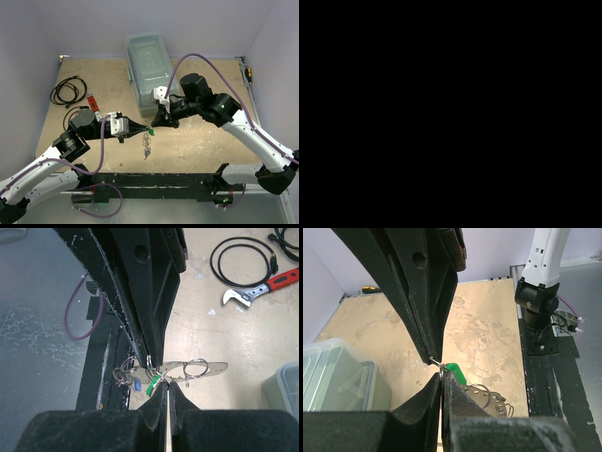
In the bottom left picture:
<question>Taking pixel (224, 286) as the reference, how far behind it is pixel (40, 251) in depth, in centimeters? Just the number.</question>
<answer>10.3</answer>
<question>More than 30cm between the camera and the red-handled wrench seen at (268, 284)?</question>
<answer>Yes</answer>
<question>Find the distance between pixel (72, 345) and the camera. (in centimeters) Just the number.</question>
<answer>50.2</answer>
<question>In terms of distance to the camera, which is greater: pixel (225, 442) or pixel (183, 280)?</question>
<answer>pixel (183, 280)</answer>
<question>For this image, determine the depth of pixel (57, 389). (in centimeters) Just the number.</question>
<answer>47.2</answer>
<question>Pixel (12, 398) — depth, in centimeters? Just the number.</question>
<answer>47.8</answer>
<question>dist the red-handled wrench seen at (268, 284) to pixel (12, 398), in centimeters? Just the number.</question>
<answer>66.1</answer>
